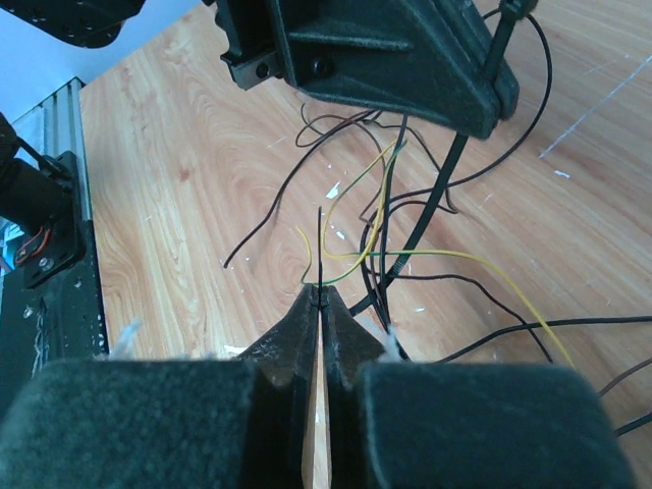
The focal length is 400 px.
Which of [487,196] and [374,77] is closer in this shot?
[374,77]

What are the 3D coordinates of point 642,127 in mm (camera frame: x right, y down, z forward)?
(203, -72, 249)

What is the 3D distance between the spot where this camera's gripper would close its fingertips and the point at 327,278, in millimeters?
133

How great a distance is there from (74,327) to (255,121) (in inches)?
10.18

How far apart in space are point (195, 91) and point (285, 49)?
14.75 inches

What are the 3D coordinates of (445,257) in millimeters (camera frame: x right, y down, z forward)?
(79, 10, 256)

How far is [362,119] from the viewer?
0.35m

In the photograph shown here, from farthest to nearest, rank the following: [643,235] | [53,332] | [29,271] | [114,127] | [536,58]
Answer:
[114,127] → [29,271] → [53,332] → [536,58] → [643,235]

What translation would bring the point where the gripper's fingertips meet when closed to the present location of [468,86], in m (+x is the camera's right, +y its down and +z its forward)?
(0.049, -0.066, -0.032)

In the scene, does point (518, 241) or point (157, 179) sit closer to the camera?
point (518, 241)

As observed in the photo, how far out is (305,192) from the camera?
0.33m

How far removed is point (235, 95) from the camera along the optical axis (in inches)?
17.33

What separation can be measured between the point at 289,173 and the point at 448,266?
163 mm

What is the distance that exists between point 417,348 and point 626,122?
0.20 metres

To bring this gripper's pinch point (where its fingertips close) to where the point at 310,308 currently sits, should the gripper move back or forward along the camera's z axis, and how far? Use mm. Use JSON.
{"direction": "back", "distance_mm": 32}

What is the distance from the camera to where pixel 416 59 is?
125mm

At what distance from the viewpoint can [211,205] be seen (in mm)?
365

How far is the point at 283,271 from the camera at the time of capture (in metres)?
0.30

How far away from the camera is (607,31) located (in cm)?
29.5

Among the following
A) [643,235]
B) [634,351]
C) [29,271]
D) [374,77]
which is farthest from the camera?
[29,271]

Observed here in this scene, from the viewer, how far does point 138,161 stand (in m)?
0.45

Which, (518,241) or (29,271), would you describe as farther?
(29,271)

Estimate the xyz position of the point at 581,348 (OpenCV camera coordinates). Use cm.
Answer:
(13.4, 5.6, 20.3)

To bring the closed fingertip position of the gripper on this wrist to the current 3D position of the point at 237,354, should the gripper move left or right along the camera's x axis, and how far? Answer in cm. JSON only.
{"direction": "left", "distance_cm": 5.4}

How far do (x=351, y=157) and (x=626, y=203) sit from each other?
0.19 metres

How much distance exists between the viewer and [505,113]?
0.12 m
